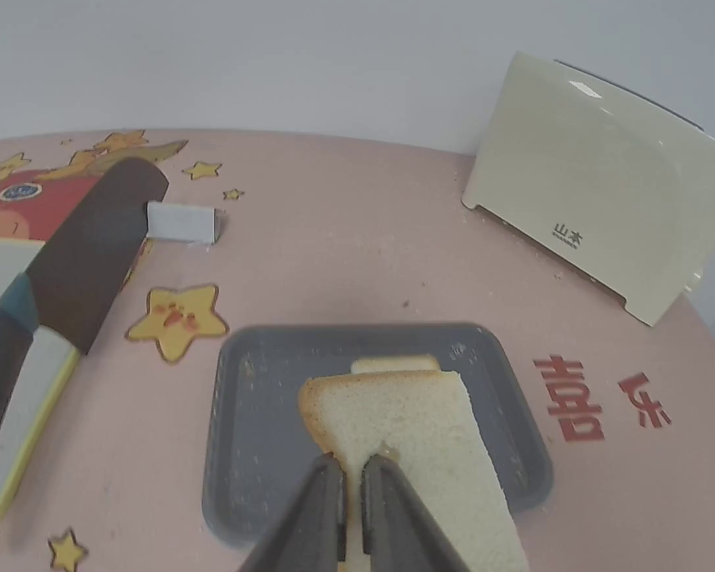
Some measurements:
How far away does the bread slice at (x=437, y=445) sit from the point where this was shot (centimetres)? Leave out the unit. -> 9.0
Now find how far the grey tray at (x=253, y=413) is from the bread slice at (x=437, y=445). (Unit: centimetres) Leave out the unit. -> 9.9
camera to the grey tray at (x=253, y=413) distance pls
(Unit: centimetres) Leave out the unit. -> 15.5
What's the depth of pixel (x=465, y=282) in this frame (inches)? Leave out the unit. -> 10.0
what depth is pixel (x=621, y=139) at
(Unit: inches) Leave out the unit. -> 8.2
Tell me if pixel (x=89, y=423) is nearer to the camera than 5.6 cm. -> no
